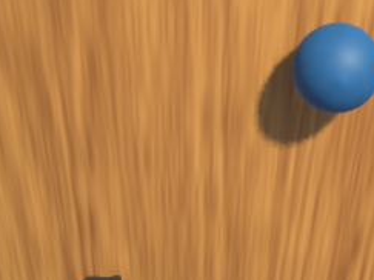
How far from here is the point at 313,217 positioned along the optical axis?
31.2cm

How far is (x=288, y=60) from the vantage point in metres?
0.272

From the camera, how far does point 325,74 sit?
0.747ft

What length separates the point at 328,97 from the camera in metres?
0.233

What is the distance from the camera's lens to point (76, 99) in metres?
0.304

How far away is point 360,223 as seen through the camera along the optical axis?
1.013 feet

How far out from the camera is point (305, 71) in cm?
23.5
